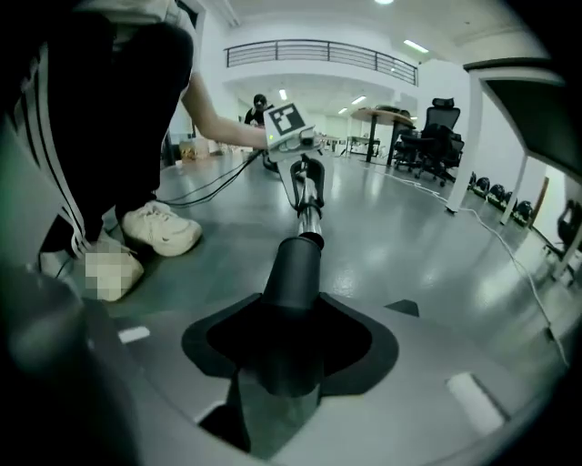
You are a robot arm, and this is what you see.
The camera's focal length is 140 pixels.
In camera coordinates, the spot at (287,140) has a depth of 22.3 cm.
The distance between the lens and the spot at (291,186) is 26.4 cm.
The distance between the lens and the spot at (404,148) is 202.6 cm.
